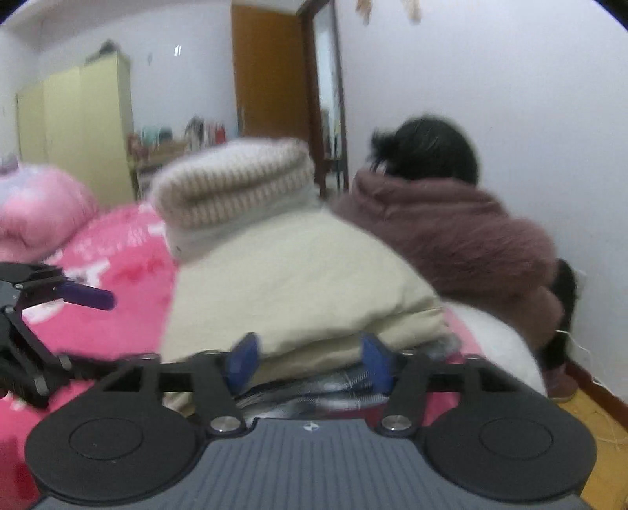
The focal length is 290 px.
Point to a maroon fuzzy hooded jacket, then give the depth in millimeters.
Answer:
(451, 235), 337 millimeters

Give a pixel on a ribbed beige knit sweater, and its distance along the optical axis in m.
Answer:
(235, 184), 0.382 m

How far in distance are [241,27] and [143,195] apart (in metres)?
1.600

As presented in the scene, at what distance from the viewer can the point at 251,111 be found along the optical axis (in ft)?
6.922

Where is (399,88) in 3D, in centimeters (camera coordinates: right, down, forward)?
(45.9, -93.6, 126.3)

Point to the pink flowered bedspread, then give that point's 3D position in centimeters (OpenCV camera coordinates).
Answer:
(117, 255), at (-51.2, -3.8, 65.8)

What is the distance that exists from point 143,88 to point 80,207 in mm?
1746

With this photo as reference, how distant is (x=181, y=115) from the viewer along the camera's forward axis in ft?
6.970

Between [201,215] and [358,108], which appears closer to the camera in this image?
[201,215]

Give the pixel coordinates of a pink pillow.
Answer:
[39,212]

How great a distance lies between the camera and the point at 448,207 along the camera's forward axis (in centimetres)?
35.9

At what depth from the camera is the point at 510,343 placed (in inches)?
10.63

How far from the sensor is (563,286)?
1.908 ft

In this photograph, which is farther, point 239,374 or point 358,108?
point 358,108

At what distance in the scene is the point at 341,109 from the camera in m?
1.890

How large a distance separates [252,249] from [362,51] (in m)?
1.776

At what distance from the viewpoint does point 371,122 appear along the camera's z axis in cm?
159.8

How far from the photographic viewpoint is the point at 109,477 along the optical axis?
1.31 inches

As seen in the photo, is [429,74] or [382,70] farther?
[382,70]

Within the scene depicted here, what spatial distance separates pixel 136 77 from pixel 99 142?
29.37 inches

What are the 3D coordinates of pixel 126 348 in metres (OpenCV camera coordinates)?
(-0.250, 0.107, 0.332)
